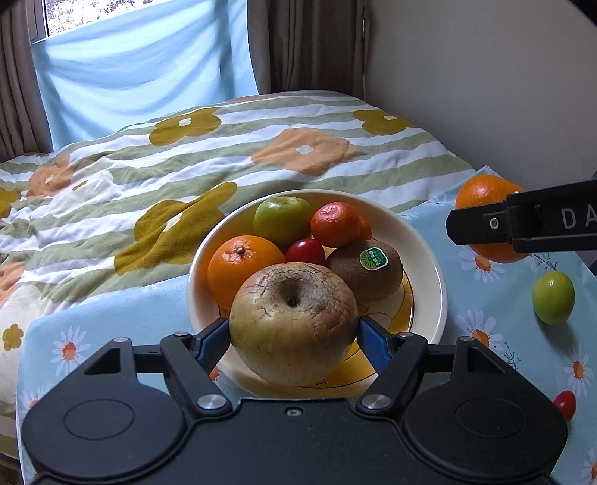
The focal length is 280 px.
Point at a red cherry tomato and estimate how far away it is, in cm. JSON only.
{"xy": [305, 252], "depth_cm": 21.0}
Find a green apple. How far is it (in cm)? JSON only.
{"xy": [282, 220], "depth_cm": 22.0}
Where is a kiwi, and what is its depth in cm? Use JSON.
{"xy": [368, 269], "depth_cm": 19.9}
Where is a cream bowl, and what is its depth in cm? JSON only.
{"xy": [440, 295], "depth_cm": 19.1}
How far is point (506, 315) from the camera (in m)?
0.21
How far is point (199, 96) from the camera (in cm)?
118.8
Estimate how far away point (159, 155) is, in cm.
74.6
